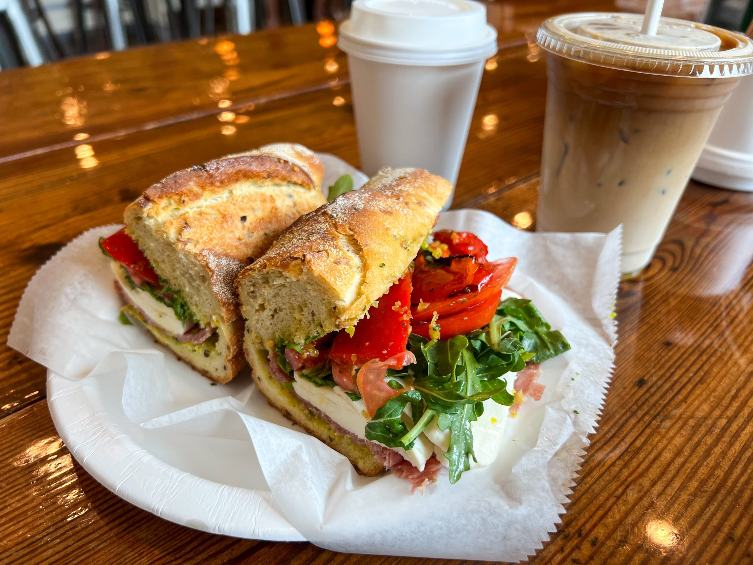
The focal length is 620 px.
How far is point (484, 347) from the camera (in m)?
0.232
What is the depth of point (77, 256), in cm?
27.0
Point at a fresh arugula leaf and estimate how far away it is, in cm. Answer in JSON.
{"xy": [459, 438], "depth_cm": 20.2}
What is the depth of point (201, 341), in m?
0.250
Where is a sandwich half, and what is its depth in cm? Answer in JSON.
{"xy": [391, 331], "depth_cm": 21.5}
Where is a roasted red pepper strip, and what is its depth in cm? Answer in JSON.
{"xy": [468, 299], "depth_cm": 23.1}
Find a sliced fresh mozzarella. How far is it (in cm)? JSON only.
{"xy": [356, 416], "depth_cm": 21.9}
